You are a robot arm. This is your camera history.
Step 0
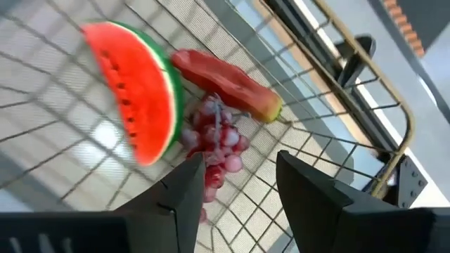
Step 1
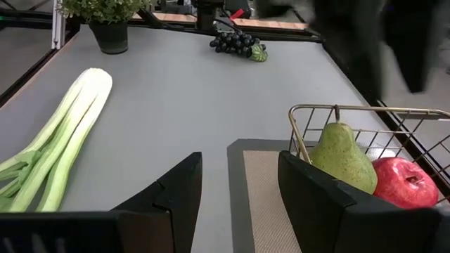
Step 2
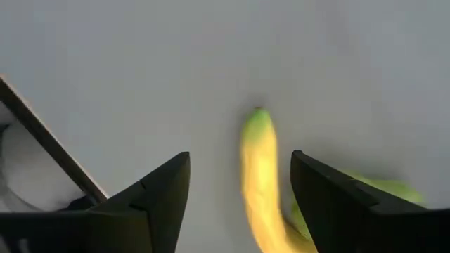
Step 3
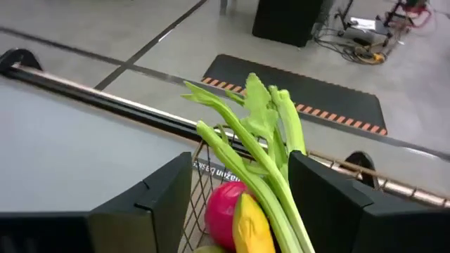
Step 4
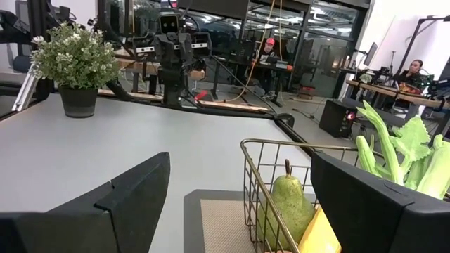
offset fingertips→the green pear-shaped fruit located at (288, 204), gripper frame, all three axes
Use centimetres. 6.6 cm right, 12.7 cm down, 12.7 cm forward
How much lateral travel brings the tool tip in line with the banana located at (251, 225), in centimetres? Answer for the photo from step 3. 1.2 cm right
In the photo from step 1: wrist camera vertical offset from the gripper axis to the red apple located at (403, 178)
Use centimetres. 9.7 cm down
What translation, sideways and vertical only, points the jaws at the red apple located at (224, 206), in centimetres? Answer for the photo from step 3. 1.0 cm left, 11.9 cm down
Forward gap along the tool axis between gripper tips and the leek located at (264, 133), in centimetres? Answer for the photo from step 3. around 11.4 cm
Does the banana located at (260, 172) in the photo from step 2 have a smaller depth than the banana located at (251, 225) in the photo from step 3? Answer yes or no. no
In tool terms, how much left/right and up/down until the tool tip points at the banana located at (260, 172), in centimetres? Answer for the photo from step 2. 2.5 cm right, 6.5 cm down
